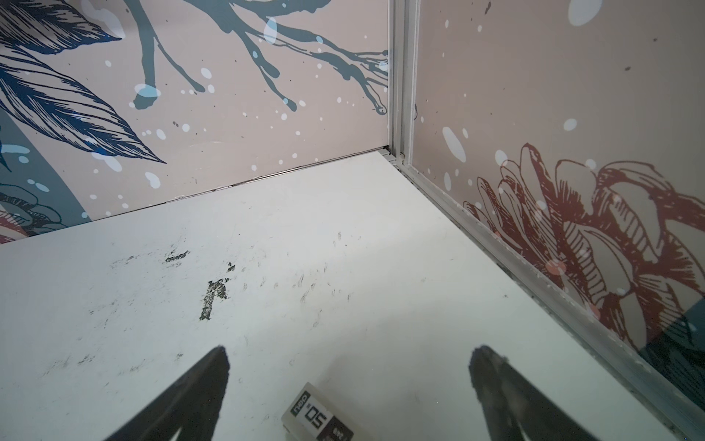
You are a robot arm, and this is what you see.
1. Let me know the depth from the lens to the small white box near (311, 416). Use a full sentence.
The range from the camera to the small white box near (311, 416) is 5.5 inches.
